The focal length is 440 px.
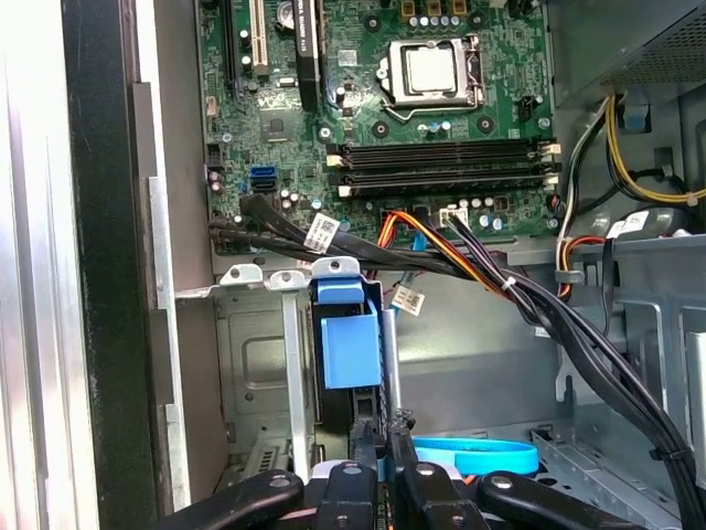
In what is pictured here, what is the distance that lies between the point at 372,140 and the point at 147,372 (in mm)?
218

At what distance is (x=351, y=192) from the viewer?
286 millimetres

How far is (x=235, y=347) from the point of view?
0.308 m

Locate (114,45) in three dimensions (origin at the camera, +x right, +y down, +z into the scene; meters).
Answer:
(-0.076, -0.072, 0.138)

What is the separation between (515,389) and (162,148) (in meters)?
0.290

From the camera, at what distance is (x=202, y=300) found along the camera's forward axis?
276 millimetres

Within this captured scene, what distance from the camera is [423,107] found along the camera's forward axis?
0.304m

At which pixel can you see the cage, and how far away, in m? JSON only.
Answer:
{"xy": [256, 377], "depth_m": 0.309}

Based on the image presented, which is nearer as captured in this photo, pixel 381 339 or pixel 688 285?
pixel 381 339

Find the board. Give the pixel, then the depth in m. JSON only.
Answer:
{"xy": [386, 99], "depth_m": 0.303}

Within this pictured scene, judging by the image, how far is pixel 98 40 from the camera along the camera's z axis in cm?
13.7

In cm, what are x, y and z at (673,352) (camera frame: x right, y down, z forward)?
(16.1, 4.2, 21.7)

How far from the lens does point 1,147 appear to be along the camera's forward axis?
300 mm

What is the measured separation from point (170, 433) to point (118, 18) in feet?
0.447

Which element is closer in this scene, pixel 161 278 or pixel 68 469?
pixel 161 278

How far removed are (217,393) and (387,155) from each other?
19.7 cm

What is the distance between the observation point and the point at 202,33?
0.966ft

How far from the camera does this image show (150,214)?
14.5 cm

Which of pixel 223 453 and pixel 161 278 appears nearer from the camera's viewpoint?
pixel 161 278

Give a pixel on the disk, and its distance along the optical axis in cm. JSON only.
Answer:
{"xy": [351, 351], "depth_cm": 16.0}
